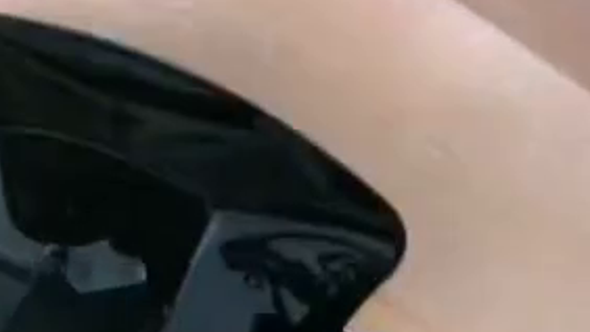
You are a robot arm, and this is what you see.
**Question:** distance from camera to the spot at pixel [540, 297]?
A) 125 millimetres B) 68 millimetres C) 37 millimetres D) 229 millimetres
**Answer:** A

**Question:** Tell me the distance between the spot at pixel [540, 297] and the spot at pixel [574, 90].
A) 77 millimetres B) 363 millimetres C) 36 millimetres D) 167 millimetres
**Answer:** C

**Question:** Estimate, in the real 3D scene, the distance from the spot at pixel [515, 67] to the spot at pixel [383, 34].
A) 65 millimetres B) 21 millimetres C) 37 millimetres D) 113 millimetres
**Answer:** B

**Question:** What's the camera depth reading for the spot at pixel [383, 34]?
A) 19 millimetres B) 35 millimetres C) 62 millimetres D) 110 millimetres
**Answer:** D

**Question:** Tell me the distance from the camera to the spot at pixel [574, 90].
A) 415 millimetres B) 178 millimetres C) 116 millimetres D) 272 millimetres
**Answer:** C

